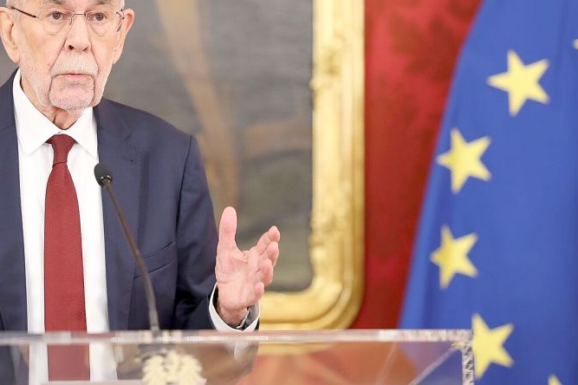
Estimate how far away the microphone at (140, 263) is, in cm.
294.9
